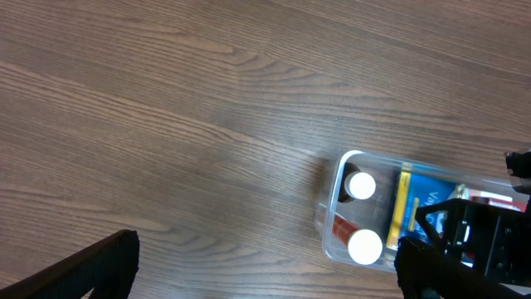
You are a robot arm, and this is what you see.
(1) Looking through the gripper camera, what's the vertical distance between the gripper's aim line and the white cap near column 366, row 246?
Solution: Around 0.130 meters down, I think.
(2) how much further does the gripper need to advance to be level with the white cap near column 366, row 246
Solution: 0.126 meters or so.
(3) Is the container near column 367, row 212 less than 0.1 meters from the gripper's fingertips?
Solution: Nope.
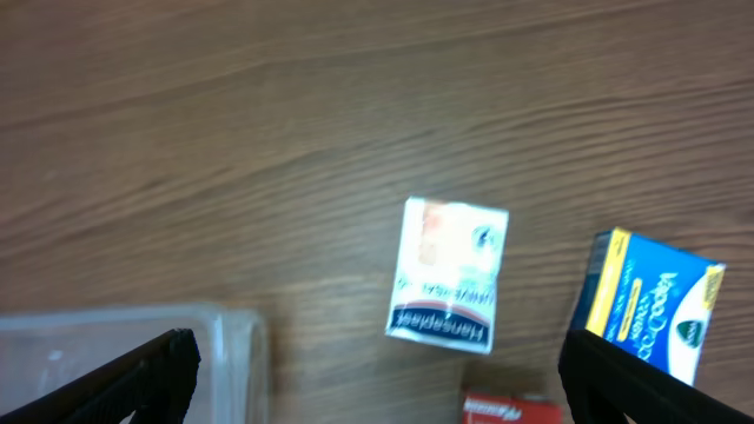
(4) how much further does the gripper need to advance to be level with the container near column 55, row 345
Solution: 0.192 meters or so.
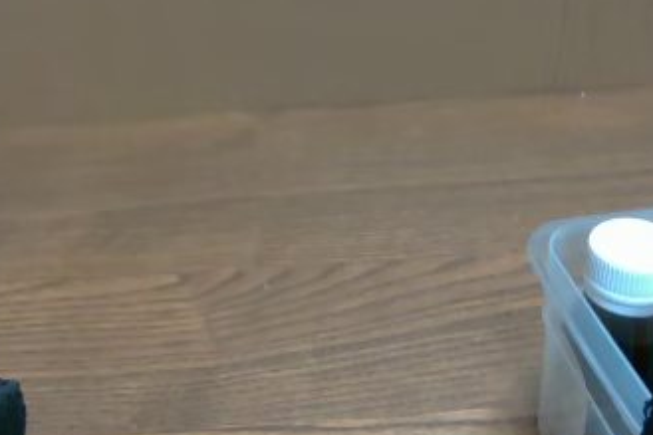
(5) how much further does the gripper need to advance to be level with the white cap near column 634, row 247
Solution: 0.110 meters or so.
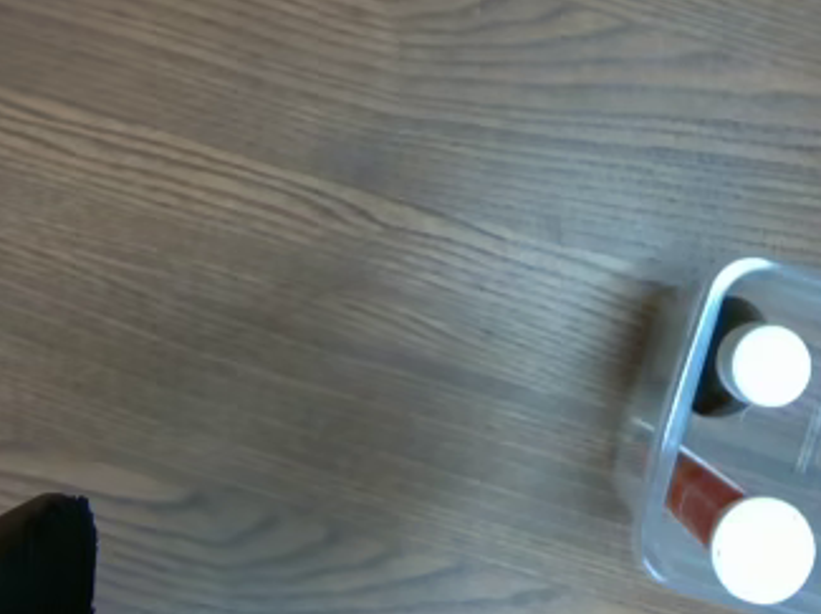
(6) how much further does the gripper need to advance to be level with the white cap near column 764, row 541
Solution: 0.126 meters or so.
